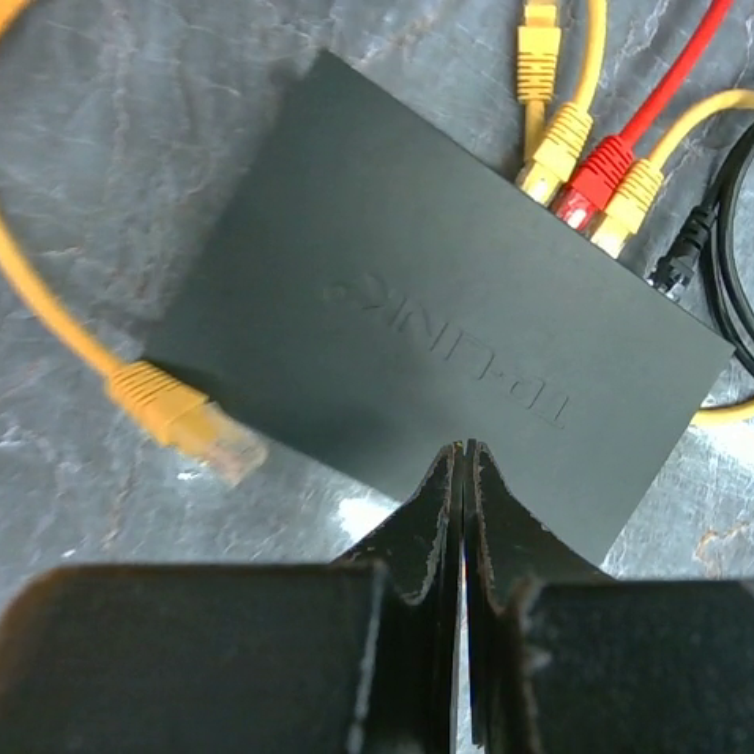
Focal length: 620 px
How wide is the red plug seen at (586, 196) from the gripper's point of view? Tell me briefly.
Just about 14 millimetres.

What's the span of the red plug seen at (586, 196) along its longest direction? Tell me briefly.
I make the red plug seen at (586, 196) about 31 millimetres.

